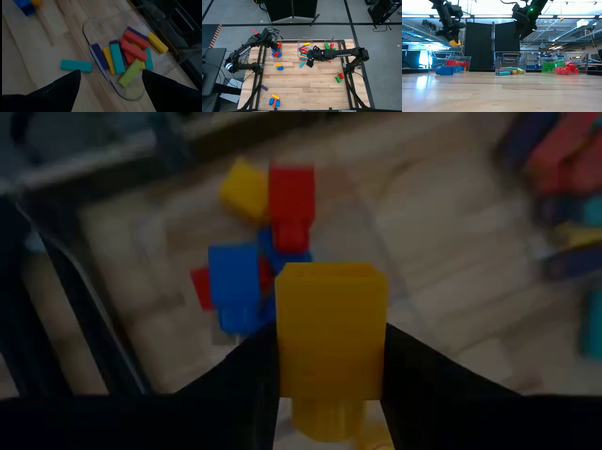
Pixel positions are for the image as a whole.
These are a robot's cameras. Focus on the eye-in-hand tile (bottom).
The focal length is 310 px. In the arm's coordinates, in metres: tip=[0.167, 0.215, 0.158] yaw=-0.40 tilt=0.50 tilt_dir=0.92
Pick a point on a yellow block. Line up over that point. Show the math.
Yellow block: pixel (331, 332)
Where the gripper would land: (330, 336)
Gap right in the image ~ -0.005 m
Gap up in the image ~ 0.001 m
Image right, in the arm's axes = (cos(yaw), sin(yaw)) = (cos(-0.40), sin(-0.40)) = (0.921, -0.389)
Image up, in the arm's axes = (-sin(yaw), cos(yaw)) = (0.389, 0.921)
Move = gap right * image right + gap up * image up = -0.005 * (0.921, -0.389) + 0.001 * (0.389, 0.921) = (-0.004, 0.003) m
Goal = tip + move = (0.167, 0.215) + (-0.004, 0.003) = (0.163, 0.218) m
Length of the move = sqrt((-0.004)**2 + 0.003**2) = 0.005 m
Lined up before the move (within 0.02 m)? 0.005 < 0.02, so yes
